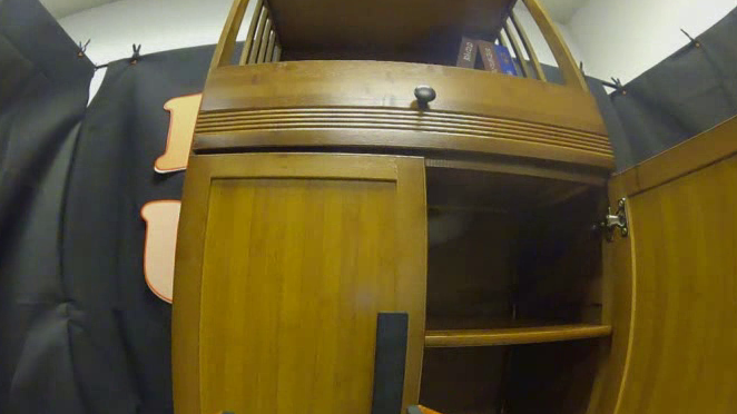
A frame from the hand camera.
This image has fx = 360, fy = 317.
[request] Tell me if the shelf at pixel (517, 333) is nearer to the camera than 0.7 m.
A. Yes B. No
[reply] A. Yes
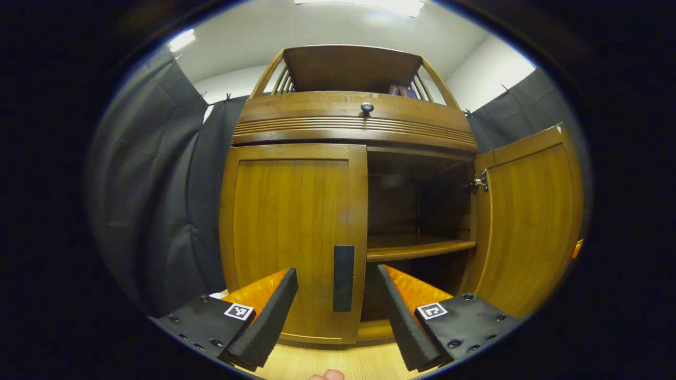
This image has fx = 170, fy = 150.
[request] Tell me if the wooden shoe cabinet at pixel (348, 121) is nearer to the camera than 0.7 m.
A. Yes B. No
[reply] A. Yes
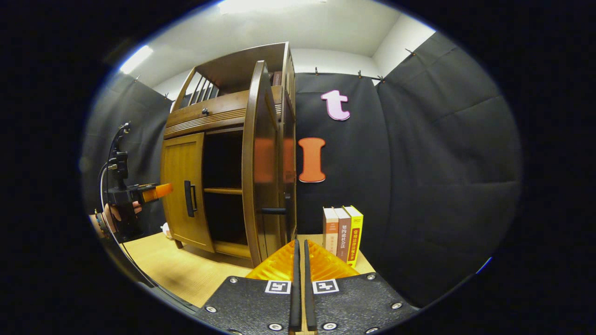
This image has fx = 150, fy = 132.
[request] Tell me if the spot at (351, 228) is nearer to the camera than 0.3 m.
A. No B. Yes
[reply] A. No
